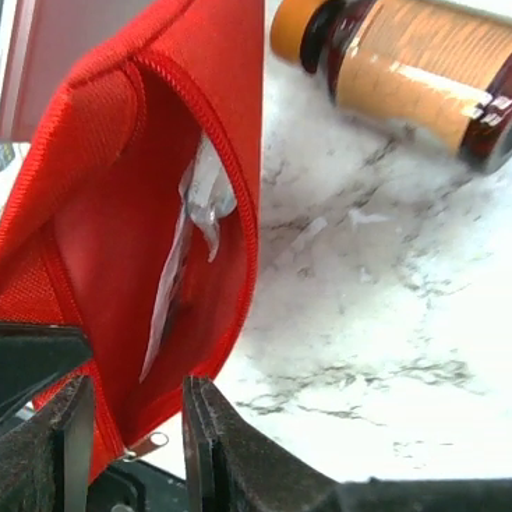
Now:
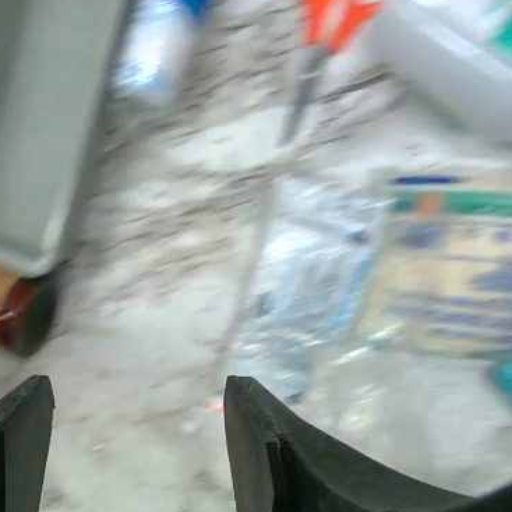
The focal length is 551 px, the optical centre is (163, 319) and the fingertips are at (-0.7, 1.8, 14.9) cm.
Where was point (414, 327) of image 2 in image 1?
out of view
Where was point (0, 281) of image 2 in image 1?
[492, 43]
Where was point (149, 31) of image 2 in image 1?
out of view
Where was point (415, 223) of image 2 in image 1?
out of view
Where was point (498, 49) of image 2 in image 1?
out of view
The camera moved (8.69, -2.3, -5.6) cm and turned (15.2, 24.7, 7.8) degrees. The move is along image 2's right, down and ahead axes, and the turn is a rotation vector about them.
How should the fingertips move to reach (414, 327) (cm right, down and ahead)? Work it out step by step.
Same point in image 1: out of view, so can't triangulate
Estimated depth ~ 24.1 cm
Right of the camera = (x - centre x) * depth / focal length = (414 - 163) * 24.1 / 551 = 11.0 cm
Down from the camera = (y - centre y) * depth / focal length = (327 - 319) * 24.1 / 551 = 0.3 cm
From the fingertips = (right, down, depth) - fingertips = (11.0, 0.3, 24.1) - (-0.7, 1.8, 14.9) = (11.7, -1.5, 9.2) cm
If I closed now, would that point be between the fingertips? no
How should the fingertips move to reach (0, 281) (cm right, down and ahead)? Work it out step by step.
Same point in image 1: (492, 43)
Lens distortion: small
Corrected for the turn = (492, 43) rotated by (-15.2, -24.7, -7.8) degrees = (185, 212)
Shift in x = 185 - 0 = 185 px
Pixels from centre = 185 - 163 = 22 px
Depth = (focal length * move right - pixels from centre * move ahead) / shift = (551 * 8.69 - 22 * (-5.6)) / 185 = (4788.19 - (-123.2)) / 185 = 4911.39 / 185 = 26.5 cm
Right of the camera = (x - centre x) * depth / focal length = (0 - 163) * 26.5 / 551 = -7.8 cm
Down from the camera = (y - centre y) * depth / focal length = (281 - 319) * 26.5 / 551 = -1.8 cm
From the fingertips = (right, down, depth) - fingertips = (-7.8, -1.8, 26.5) - (-0.7, 1.8, 14.9) = (-7.1, -3.6, 11.6) cm
If I closed now, would that point be between the fingertips? no
